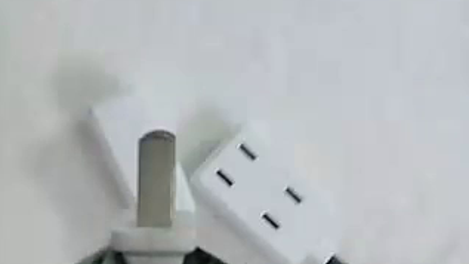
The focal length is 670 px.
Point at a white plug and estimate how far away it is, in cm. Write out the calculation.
Position in the image: (275, 211)
Edges: (216, 151), (324, 260)
Apparent size = sqrt((324 - 216)^2 + (260 - 151)^2) = 153 px
Real size ≈ 5.5 cm
Distance = focal length * real size / apparent size = 670 * 5.5 / 153 = 24.1 cm
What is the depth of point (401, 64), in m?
0.248
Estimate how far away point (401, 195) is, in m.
0.244
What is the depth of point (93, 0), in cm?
24.6
